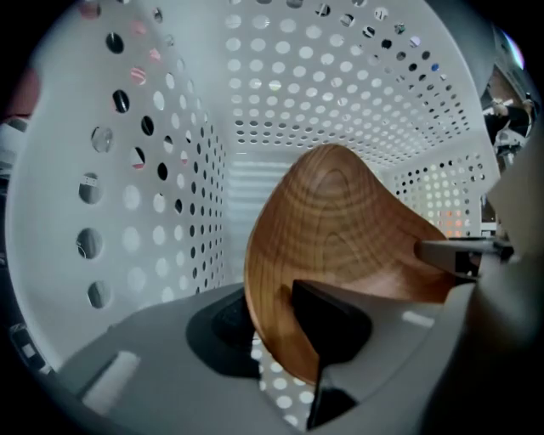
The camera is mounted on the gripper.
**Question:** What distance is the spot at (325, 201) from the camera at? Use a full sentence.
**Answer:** The spot at (325, 201) is at a depth of 190mm.

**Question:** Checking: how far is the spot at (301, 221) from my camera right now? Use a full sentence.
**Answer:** From the viewpoint of this photo, the spot at (301, 221) is 170mm away.

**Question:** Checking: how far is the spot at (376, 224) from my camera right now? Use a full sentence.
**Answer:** The spot at (376, 224) has a depth from the camera of 185mm.

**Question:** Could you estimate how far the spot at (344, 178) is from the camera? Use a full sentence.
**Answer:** Looking through the camera, the spot at (344, 178) is about 183mm away.

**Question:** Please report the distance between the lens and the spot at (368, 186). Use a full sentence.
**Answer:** The spot at (368, 186) has a depth from the camera of 179mm.

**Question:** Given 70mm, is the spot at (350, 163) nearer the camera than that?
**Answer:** No

